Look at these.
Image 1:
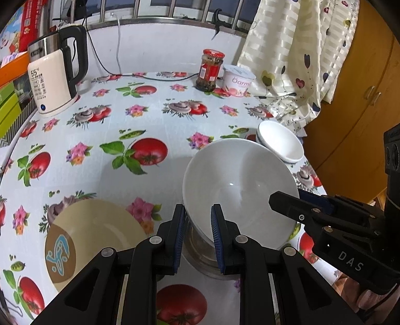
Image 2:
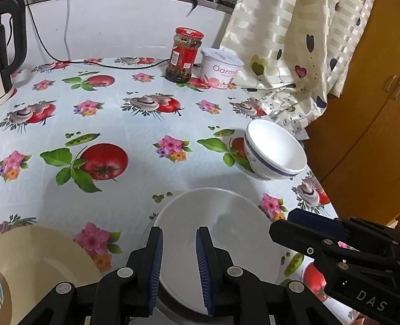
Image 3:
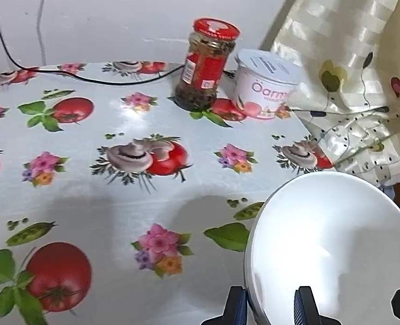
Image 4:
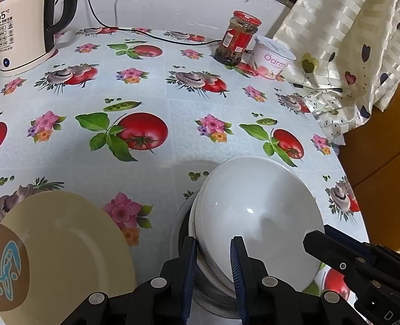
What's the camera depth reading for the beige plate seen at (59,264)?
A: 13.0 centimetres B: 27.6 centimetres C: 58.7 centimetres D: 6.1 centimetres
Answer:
A: 13.0 centimetres
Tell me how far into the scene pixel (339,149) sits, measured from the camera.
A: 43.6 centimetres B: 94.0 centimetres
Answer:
B: 94.0 centimetres
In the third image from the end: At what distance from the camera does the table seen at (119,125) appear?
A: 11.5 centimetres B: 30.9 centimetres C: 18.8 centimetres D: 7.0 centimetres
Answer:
B: 30.9 centimetres
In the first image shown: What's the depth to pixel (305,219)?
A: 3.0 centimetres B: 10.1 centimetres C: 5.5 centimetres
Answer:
B: 10.1 centimetres
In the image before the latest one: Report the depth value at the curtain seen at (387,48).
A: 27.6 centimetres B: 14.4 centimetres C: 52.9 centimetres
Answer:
C: 52.9 centimetres
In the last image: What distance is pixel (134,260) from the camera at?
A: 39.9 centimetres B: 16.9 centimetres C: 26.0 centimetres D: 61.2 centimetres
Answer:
B: 16.9 centimetres
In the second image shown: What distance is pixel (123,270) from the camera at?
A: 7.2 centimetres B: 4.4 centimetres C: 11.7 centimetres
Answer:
A: 7.2 centimetres
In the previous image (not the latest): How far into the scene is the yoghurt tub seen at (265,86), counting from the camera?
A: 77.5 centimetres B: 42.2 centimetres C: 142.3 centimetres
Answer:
B: 42.2 centimetres
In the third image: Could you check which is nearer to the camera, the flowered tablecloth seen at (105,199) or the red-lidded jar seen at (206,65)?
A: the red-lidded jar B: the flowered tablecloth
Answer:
B: the flowered tablecloth
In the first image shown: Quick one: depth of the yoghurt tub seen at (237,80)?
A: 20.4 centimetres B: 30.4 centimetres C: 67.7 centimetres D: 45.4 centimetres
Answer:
D: 45.4 centimetres
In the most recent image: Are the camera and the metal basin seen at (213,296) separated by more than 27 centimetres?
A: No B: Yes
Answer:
A: No
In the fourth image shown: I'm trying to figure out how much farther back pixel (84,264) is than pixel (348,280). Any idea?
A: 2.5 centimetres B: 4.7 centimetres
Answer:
B: 4.7 centimetres
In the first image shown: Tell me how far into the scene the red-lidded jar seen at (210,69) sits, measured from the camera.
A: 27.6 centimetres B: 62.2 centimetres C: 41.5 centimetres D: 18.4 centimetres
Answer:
C: 41.5 centimetres
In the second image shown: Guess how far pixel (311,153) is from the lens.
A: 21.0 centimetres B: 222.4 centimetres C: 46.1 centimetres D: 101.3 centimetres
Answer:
D: 101.3 centimetres
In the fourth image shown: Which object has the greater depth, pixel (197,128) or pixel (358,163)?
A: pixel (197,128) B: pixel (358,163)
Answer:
B: pixel (358,163)
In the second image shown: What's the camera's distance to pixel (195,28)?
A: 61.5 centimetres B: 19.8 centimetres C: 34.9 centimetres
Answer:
A: 61.5 centimetres
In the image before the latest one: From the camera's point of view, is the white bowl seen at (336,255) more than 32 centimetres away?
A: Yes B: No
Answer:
B: No
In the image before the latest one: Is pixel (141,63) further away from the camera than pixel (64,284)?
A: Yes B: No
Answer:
A: Yes
